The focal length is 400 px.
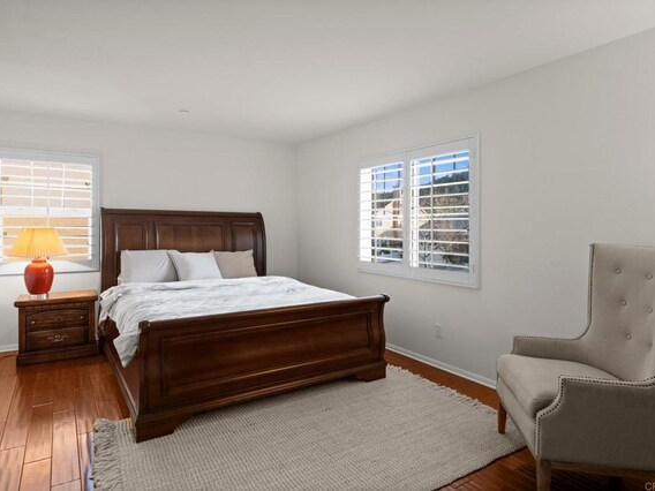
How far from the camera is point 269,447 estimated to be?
2.29m

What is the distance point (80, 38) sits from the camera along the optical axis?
247 cm

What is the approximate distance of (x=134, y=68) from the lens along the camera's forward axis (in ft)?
9.62

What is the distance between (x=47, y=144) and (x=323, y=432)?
4033 millimetres

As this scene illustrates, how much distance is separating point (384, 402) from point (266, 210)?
332 centimetres

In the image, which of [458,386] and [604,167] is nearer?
[604,167]

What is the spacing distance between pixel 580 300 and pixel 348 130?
9.93 ft

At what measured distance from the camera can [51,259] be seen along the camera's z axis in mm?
4200

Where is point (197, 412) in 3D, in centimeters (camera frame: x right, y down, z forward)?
(-84, 107, 254)

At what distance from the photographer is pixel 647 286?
2.19m

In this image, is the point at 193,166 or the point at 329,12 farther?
the point at 193,166

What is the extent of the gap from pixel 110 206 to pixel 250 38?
2.90 m

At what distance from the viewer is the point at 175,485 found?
1938 millimetres

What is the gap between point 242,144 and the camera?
5.30 m

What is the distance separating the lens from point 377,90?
3452 millimetres

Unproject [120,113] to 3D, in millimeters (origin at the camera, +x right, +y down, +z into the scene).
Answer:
(-2144, -1366, 4044)

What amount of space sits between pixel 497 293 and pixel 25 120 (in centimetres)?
484

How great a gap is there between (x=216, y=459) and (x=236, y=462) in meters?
0.12

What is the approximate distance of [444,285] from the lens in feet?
12.0

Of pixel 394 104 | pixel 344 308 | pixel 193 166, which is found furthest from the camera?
pixel 193 166

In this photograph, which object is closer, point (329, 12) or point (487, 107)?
point (329, 12)

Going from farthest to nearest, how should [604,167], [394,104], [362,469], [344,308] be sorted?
[394,104] > [344,308] > [604,167] > [362,469]

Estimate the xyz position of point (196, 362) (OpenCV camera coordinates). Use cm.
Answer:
(-86, 76, 257)
